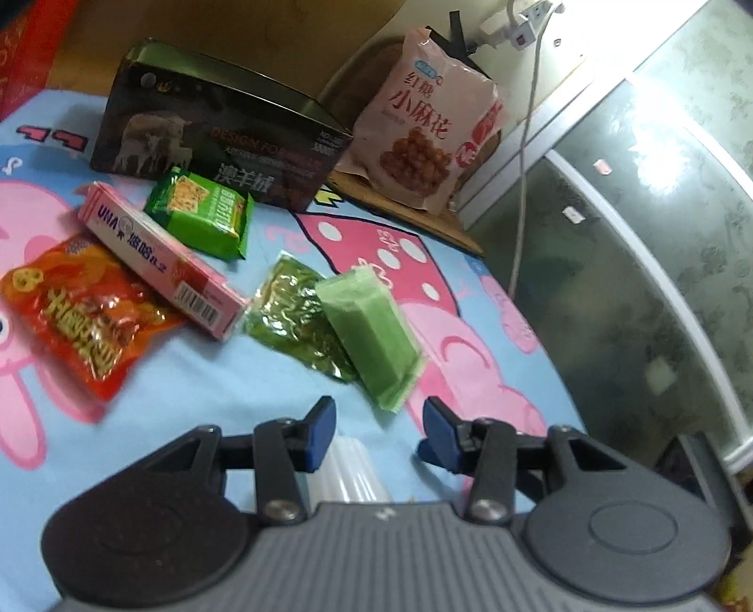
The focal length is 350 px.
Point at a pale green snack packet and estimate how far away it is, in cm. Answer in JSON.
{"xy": [362, 311], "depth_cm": 20.2}
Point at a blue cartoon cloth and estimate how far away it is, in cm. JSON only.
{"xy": [487, 366], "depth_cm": 34.7}
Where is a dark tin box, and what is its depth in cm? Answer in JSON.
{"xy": [212, 117], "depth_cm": 18.8}
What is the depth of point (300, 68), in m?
0.345
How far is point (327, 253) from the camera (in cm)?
28.4
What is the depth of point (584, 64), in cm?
49.0
